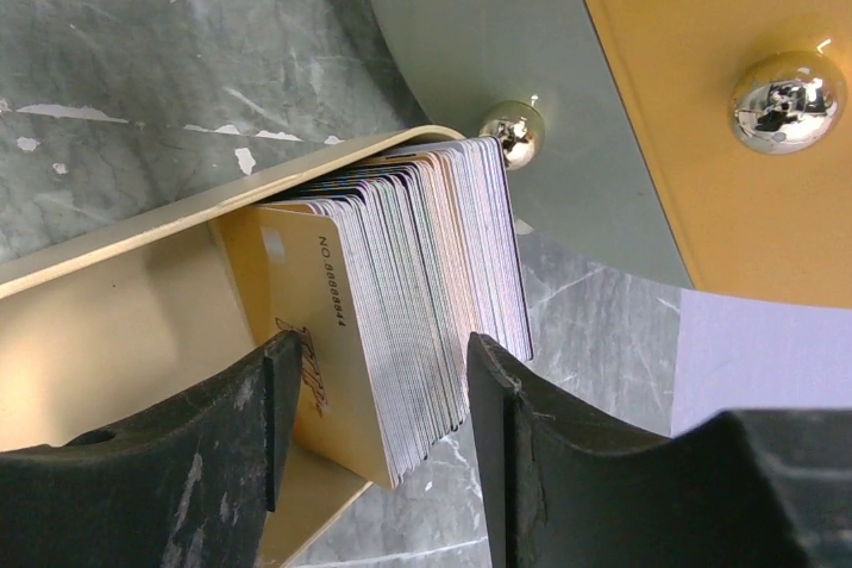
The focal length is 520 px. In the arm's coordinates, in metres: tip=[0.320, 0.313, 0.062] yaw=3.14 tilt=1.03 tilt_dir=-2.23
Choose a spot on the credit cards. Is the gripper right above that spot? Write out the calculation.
Credit cards: pixel (413, 318)
Where the gripper would land: (383, 344)
Error right in the image ~ 0.007 m
Error up in the image ~ 0.007 m
Image right, in the arm's axes = (cos(yaw), sin(yaw)) = (cos(3.14), sin(3.14)) = (-1.000, 0.002)
Image up, in the arm's axes = (-sin(yaw), cos(yaw)) = (-0.002, -1.000)
Move = error right * image right + error up * image up = 0.007 * (-1.000, 0.002) + 0.007 * (-0.002, -1.000) = (-0.007, -0.007) m
Target = tip + move = (0.320, 0.313) + (-0.007, -0.007) = (0.313, 0.306) m
Length of the move = sqrt((-0.007)**2 + (-0.007)**2) = 0.010 m
Lined up (within 0.02 m)? 0.010 < 0.02, so yes
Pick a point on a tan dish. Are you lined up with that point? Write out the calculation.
Tan dish: pixel (68, 342)
Where the gripper would land: (383, 344)
Error right in the image ~ -0.067 m
Error up in the image ~ 0.003 m
Image right, in the arm's axes = (cos(yaw), sin(yaw)) = (cos(3.14), sin(3.14)) = (-1.000, 0.002)
Image up, in the arm's axes = (-sin(yaw), cos(yaw)) = (-0.002, -1.000)
Move = error right * image right + error up * image up = -0.067 * (-1.000, 0.002) + 0.003 * (-0.002, -1.000) = (0.067, -0.003) m
Target = tip + move = (0.320, 0.313) + (0.067, -0.003) = (0.387, 0.310) m
Length of the move = sqrt(0.067**2 + (-0.003)**2) = 0.067 m
Lined up (within 0.02 m)? 0.067 >= 0.02, so no
